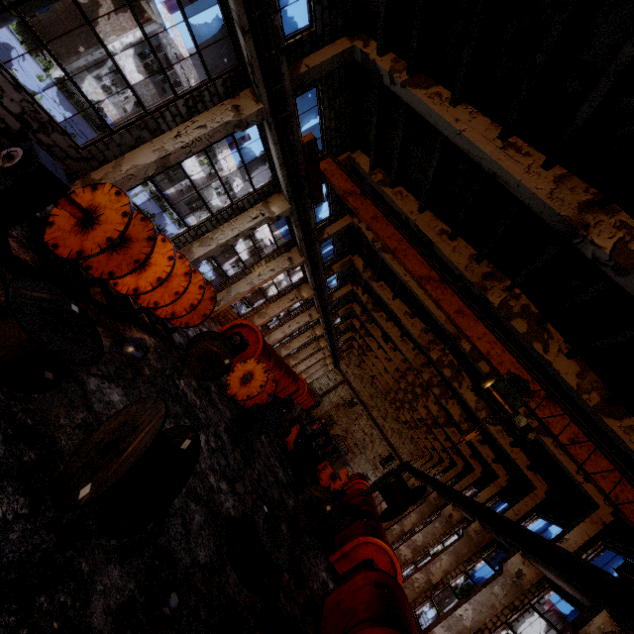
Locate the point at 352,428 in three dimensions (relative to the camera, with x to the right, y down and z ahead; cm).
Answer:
(492, 1558, 4431)

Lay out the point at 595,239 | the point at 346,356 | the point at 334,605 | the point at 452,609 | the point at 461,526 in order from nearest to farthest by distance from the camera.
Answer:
the point at 595,239 < the point at 334,605 < the point at 452,609 < the point at 461,526 < the point at 346,356

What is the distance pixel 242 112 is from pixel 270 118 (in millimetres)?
924

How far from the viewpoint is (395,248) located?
11273 mm

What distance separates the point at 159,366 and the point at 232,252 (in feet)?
173

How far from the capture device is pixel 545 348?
34.7 ft

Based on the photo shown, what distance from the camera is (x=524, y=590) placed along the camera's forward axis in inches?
469

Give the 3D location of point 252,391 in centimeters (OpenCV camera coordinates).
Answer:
(-264, 305, 1291)

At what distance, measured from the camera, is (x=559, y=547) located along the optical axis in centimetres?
1124

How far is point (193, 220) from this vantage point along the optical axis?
37.5 meters

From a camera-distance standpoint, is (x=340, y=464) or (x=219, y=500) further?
(x=340, y=464)

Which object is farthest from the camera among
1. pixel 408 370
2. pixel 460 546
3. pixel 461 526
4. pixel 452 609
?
pixel 408 370

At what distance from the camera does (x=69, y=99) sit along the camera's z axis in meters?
20.7

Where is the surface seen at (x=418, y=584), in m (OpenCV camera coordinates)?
(5.11, 13.49, 15.95)

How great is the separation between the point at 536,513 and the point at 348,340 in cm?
2849

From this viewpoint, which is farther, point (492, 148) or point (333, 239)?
point (333, 239)

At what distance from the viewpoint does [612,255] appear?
678 centimetres

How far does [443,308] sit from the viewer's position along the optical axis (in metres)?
10.2

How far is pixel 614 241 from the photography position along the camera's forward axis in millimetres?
6887

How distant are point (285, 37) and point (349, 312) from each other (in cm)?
2559

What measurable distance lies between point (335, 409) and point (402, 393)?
1239 centimetres

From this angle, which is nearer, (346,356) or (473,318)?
(473,318)

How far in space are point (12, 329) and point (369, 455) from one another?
145ft
